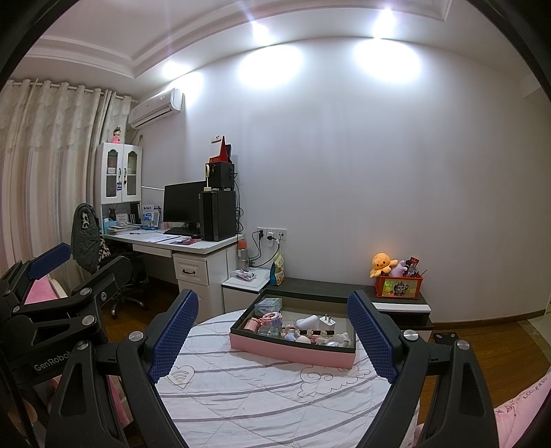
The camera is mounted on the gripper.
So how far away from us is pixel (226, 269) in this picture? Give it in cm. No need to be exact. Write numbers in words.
one hundred fifty-three centimetres

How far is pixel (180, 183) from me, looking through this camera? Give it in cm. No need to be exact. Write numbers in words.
one hundred seventy-seven centimetres

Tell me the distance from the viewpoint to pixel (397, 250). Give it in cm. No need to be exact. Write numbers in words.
one hundred thirty-seven centimetres

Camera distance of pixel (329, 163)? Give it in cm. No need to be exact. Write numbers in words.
one hundred forty-four centimetres

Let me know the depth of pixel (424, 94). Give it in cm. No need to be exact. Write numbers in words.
one hundred seven centimetres

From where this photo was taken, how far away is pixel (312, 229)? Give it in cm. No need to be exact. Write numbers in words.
one hundred fifty-six centimetres

